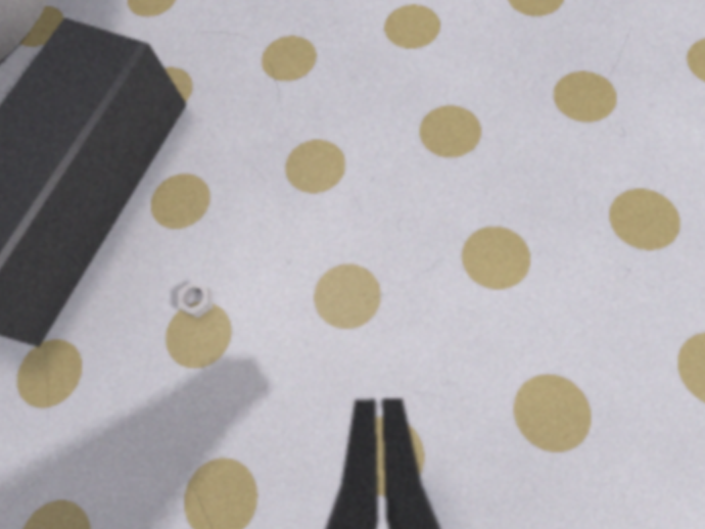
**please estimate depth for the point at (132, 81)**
Maybe 0.174 m.

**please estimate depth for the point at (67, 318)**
Maybe 0.184 m.

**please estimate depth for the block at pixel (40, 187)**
Maybe 0.159 m.

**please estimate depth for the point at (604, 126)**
Maybe 0.188 m.

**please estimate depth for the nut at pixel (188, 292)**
Maybe 0.179 m.

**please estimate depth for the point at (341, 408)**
Maybe 0.166 m.

